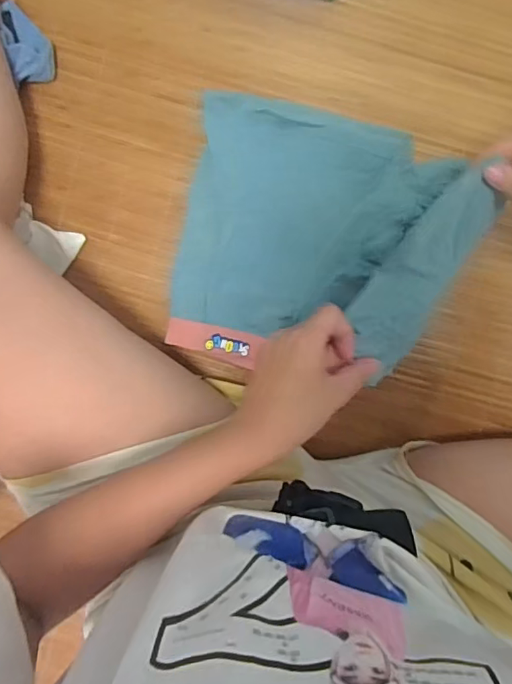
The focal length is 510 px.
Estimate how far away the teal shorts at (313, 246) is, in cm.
45.9
